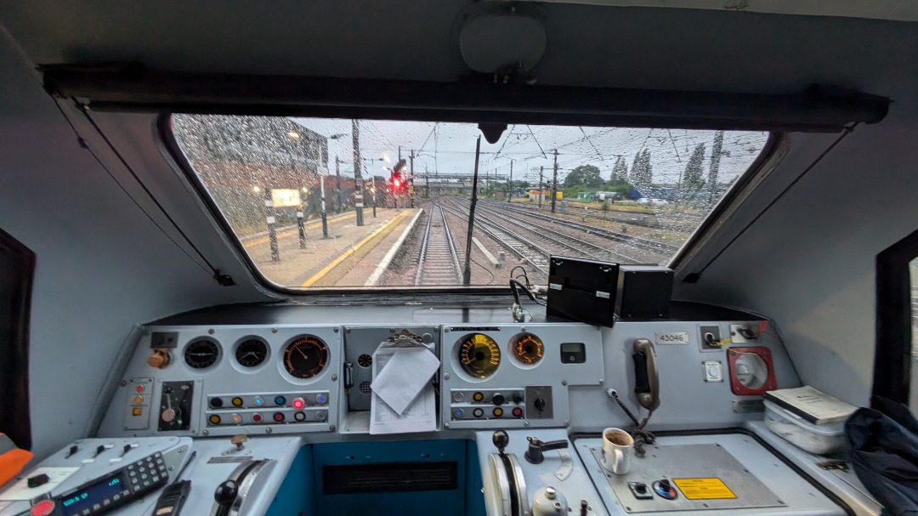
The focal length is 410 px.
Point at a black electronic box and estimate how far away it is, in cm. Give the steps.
Pixel: (582, 290)
Edge pixels: (548, 276), (614, 303)
Size in pixels = √((614 - 548)² + (303 - 276)²) = 71 px
Actual size ≈ 20.3 cm
Distance from the camera = focal length × actual size / size in pixels = 410 × 20.3 / 71 = 117.2 cm
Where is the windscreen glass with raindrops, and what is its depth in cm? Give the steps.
Pixel: (433, 184)
Edge pixels: (207, 193), (754, 161)
Size in pixels = √((754 - 207)² + (193 - 161)²) = 548 px
Actual size ≈ 165.8 cm
Distance from the camera = focal length × actual size / size in pixels = 410 × 165.8 / 548 = 124.0 cm
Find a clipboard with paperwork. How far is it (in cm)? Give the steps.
Pixel: (403, 387)
Edge pixels: (399, 433), (408, 333)
Size in pixels = √((408 - 399)² + (433 - 333)²) = 100 px
Actual size ≈ 26.8 cm
Distance from the camera = focal length × actual size / size in pixels = 410 × 26.8 / 100 = 109.9 cm
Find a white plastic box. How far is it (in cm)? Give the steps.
Pixel: (804, 431)
Edge pixels: (765, 414), (842, 445)
Size in pixels = √((842 - 765)² + (445 - 414)²) = 83 px
Actual size ≈ 20.6 cm
Distance from the camera = focal length × actual size / size in pixels = 410 × 20.6 / 83 = 101.8 cm
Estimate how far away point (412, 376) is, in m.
1.105
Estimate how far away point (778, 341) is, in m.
1.213
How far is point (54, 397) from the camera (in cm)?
93.3
